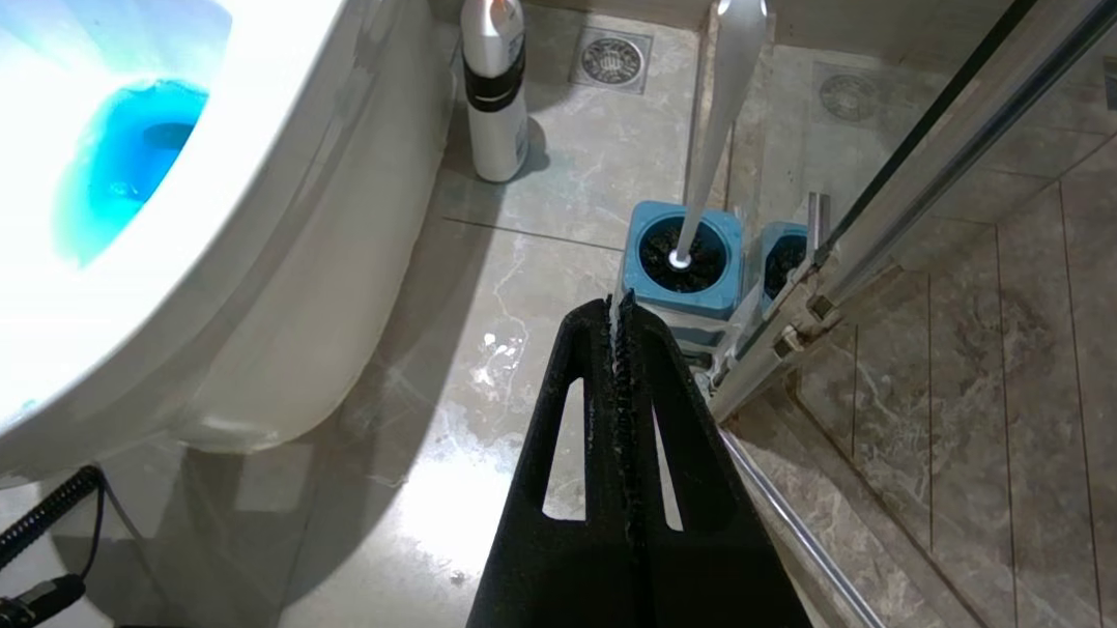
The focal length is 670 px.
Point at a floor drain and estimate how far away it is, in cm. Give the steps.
Location: (848, 92)
Endpoints: (820, 97), (877, 97)
Size in pixels = 877 − 820 = 57 px
True size ≈ 7.7 cm
Distance from the camera = focal length × true size ÷ size in pixels = 670 × 7.7 ÷ 57 = 90.5 cm
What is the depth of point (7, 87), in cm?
49.7
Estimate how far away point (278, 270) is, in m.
0.444
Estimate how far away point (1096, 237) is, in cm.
80.9
